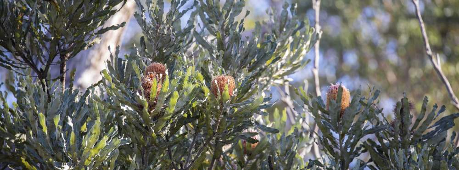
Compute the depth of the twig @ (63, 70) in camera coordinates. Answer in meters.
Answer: 1.949
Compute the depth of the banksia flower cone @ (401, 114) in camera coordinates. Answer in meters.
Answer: 1.843
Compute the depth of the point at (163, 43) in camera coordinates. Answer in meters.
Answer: 1.924
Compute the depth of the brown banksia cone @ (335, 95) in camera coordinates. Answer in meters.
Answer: 1.867
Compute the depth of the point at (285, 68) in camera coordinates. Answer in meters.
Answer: 2.199
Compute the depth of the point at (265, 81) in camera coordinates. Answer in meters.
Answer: 2.180
